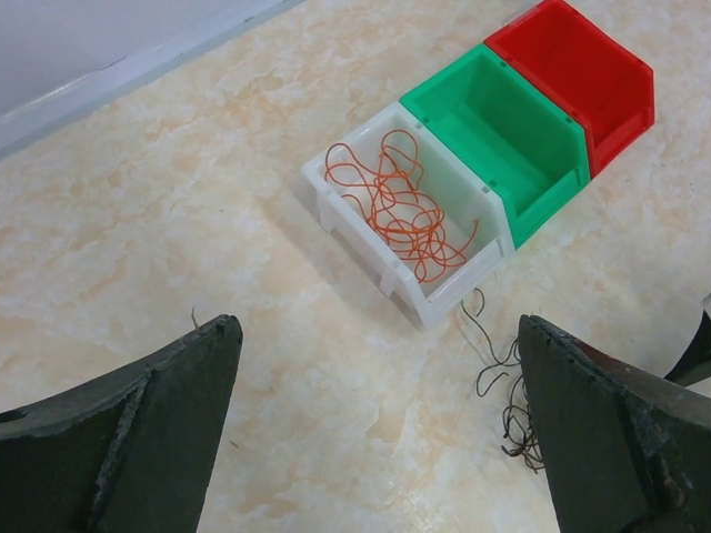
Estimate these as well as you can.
Seen from the camera, the spot at pixel (188, 309) lies at a depth of 46.4 centimeters.
Of the spot at pixel (442, 51) and the spot at pixel (644, 263), the camera is closer to the spot at pixel (644, 263).
The range from the camera to the spot at pixel (514, 73) is 47.8 centimeters.
From the spot at pixel (188, 309) to the spot at pixel (514, 73) it is 39.9 centimeters.
The camera is separated from the spot at pixel (458, 362) by 45.3 centimeters.
